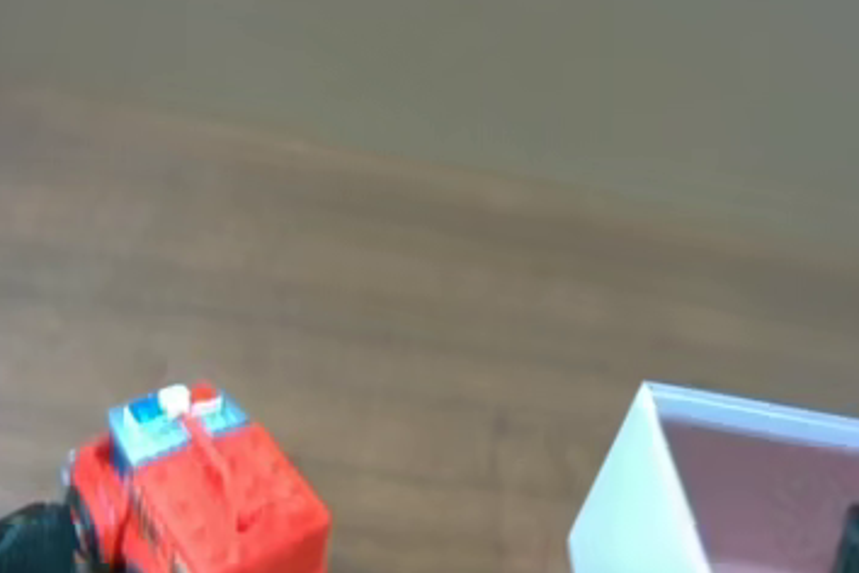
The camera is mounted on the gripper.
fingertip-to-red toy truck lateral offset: 3 inches to the left
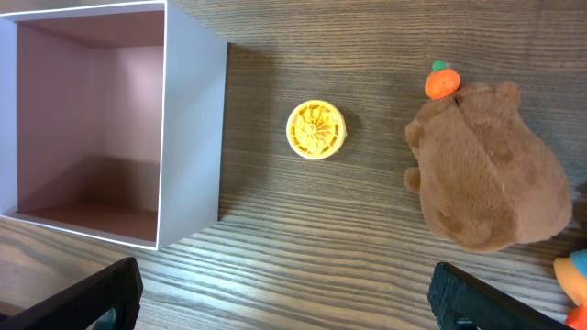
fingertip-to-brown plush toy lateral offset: 4 inches to the right
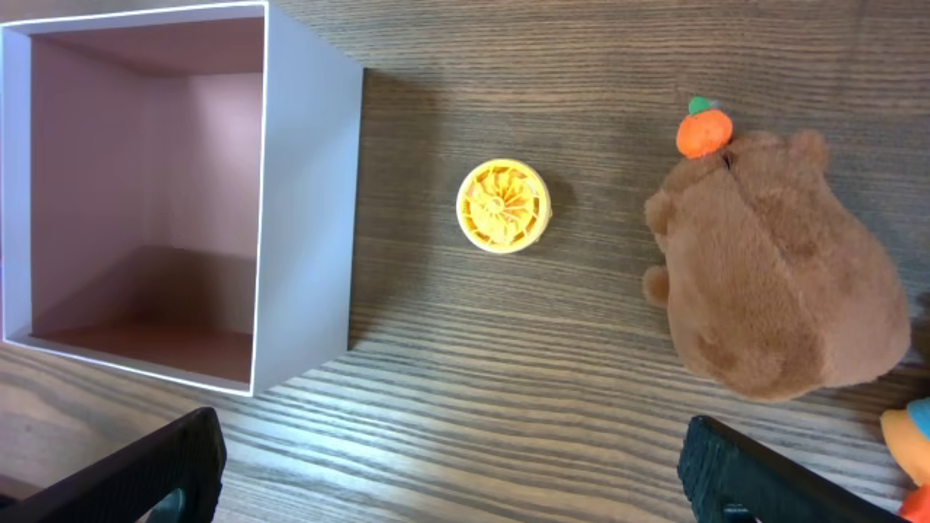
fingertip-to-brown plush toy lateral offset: 4 inches to the right
